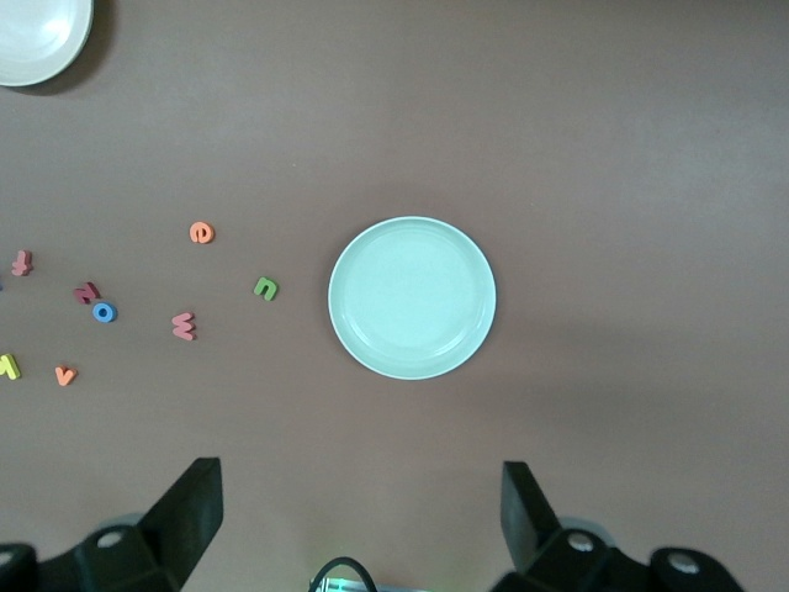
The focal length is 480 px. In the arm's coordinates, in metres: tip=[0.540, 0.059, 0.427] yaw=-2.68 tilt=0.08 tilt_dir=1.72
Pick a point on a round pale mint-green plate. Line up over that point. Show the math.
Round pale mint-green plate: at (412, 286)
Going straight down, the gripper lands at: (394, 279)
Gap right in the image ≈ 0.022 m
Gap up in the image ≈ -0.010 m
Image right, in the arm's axes = (cos(yaw), sin(yaw)) = (cos(-2.68), sin(-2.68)) = (-0.895, -0.445)
Image up, in the arm's axes = (-sin(yaw), cos(yaw)) = (0.445, -0.895)
Move = gap right · image right + gap up · image up = 0.022 · (-0.895, -0.445) + (-0.010) · (0.445, -0.895) = (-0.024, -0.001) m
Goal = tip + move = (0.540, 0.059) + (-0.024, -0.001) = (0.516, 0.058) m
Length of the move = √((-0.024)² + (-0.001)²) = 0.024 m
Lined up before the move (within 0.02 m)? 0.024 ≥ 0.02, so no
